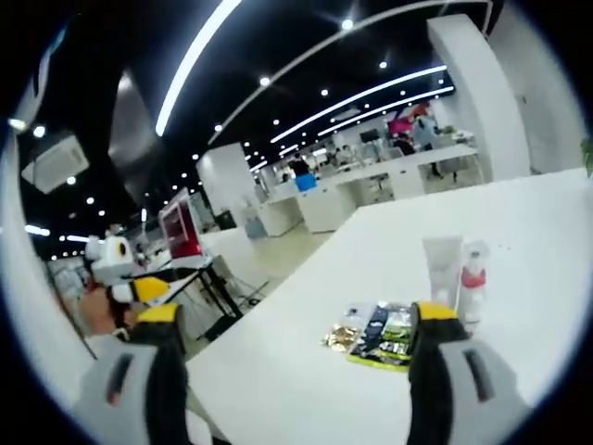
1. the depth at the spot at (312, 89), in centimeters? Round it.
around 349 centimeters
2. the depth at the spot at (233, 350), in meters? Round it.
around 0.39 meters
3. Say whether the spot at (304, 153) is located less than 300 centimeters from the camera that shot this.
no
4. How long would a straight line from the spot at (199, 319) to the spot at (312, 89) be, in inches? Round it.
around 176 inches
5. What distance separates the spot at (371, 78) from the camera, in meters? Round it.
around 3.34 meters
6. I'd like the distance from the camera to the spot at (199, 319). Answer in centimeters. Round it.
around 161 centimeters
